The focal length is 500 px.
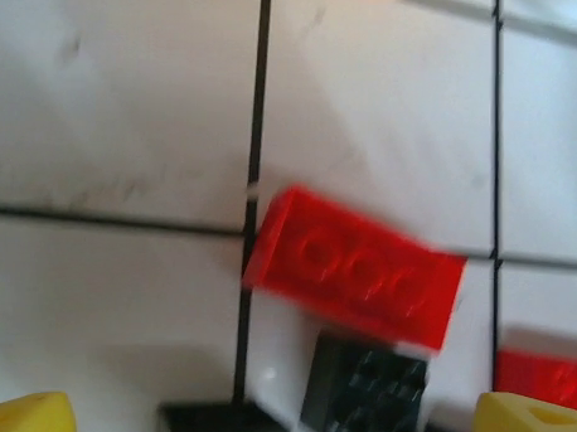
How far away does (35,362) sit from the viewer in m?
0.14

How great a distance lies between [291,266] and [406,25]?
11.1cm

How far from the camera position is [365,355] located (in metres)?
0.15

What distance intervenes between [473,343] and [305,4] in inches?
5.49

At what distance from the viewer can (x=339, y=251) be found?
0.496 feet

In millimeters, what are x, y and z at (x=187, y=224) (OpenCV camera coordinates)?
(-32, 3, 158)

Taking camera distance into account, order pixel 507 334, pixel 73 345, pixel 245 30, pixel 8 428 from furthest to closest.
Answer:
pixel 507 334 → pixel 245 30 → pixel 73 345 → pixel 8 428

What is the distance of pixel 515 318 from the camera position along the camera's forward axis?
19.6 centimetres

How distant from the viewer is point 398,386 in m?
0.15

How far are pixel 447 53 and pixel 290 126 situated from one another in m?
0.07

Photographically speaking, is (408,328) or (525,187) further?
(525,187)

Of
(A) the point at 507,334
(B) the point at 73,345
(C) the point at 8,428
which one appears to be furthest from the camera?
(A) the point at 507,334

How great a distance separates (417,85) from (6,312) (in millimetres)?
162

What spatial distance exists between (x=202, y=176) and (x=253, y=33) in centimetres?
5.4

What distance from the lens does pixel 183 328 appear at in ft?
0.50

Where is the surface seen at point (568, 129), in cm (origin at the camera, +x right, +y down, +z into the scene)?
(11.9, -3.7, 21.8)

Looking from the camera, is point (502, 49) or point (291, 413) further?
point (502, 49)

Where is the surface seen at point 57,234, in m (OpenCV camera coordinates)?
(-0.069, 0.006, 0.144)

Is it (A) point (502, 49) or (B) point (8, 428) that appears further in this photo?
(A) point (502, 49)

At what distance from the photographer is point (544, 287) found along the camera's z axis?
0.667 ft

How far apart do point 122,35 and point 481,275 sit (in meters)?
0.15

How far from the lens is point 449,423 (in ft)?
0.59

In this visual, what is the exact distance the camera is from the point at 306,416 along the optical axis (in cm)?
15.7
